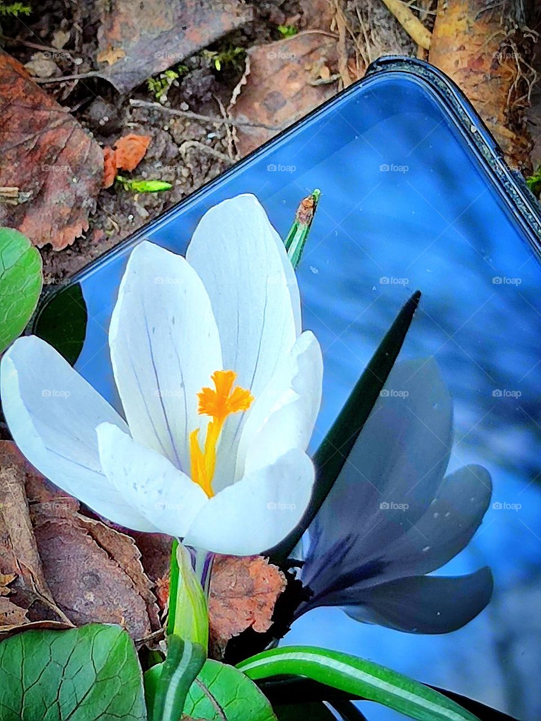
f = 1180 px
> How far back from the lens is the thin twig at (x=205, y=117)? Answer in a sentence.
The scene depth at the thin twig at (x=205, y=117) is 21.5cm.
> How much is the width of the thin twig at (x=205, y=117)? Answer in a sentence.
The thin twig at (x=205, y=117) measures 0.1cm across.
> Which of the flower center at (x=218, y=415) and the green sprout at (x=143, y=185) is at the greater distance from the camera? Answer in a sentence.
Measured from the camera, the farther of the flower center at (x=218, y=415) and the green sprout at (x=143, y=185) is the green sprout.
